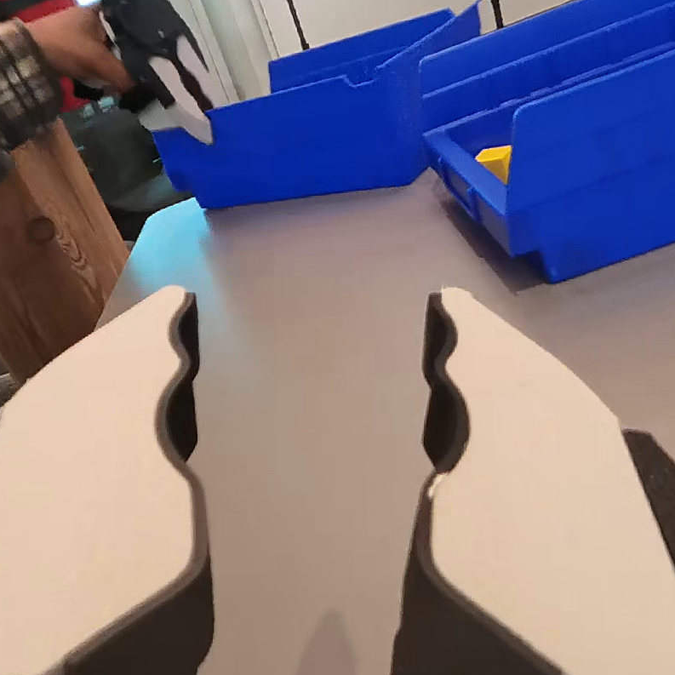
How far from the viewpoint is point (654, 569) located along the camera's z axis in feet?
0.243

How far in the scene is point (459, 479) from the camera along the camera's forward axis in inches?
3.32

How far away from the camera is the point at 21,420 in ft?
0.295

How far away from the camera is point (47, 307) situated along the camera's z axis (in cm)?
87.6

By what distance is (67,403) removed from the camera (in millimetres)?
94

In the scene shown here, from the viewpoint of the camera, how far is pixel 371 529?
26.7 cm

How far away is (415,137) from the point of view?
58.1cm
